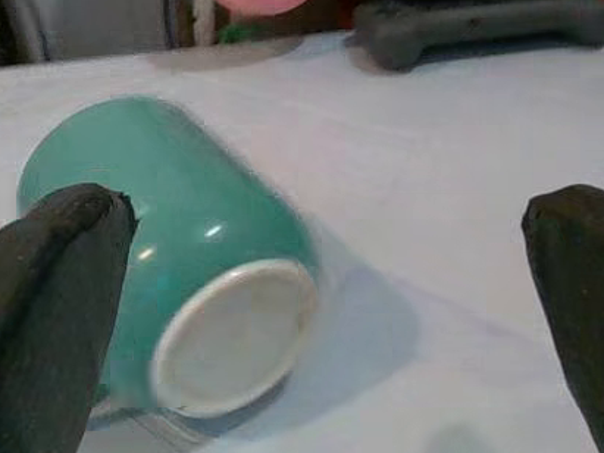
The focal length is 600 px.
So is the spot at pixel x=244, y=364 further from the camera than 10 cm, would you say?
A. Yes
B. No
A.
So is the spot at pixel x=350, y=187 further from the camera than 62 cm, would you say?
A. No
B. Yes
A.
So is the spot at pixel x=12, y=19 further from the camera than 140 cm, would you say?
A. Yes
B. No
B.
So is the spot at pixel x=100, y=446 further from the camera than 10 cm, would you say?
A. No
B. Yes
B.
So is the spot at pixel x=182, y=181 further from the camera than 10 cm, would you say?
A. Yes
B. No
A.
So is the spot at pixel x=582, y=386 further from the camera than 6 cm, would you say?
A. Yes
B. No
A.
